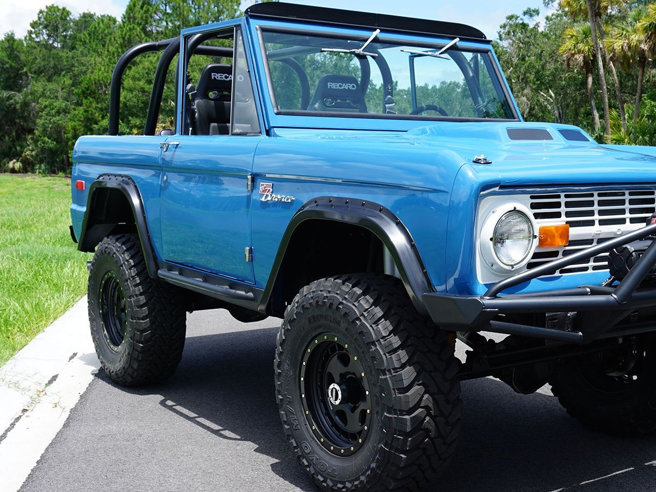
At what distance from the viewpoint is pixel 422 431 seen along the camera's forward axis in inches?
133

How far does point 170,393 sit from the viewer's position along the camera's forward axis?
5776mm

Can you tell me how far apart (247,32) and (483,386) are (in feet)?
9.02

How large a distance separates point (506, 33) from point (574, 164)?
173 feet

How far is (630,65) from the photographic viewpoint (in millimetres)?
37088

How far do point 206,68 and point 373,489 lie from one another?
312cm

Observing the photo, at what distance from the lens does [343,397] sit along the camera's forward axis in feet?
12.3

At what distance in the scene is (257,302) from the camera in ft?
14.2

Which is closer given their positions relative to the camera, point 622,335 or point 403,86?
point 622,335

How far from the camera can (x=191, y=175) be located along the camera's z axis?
492cm

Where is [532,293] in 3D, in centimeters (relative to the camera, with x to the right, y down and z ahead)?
(76, 18, 322)

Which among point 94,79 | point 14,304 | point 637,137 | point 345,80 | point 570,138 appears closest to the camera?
point 570,138

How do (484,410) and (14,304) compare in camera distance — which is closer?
(484,410)

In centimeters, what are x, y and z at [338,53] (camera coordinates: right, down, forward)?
(6, -113, 517)

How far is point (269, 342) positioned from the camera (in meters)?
7.34

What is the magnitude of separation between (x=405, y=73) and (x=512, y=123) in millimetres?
1136

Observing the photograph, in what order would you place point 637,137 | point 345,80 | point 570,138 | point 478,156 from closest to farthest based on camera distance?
point 478,156 → point 570,138 → point 345,80 → point 637,137

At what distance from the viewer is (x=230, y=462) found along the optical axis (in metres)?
4.41

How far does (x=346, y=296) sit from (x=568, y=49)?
129 feet

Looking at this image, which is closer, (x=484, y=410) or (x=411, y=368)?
(x=411, y=368)

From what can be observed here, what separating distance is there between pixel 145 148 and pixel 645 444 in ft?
11.1

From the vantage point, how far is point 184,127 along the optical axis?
5604 millimetres

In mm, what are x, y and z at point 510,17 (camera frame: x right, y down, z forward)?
(11267, -14170, 53812)
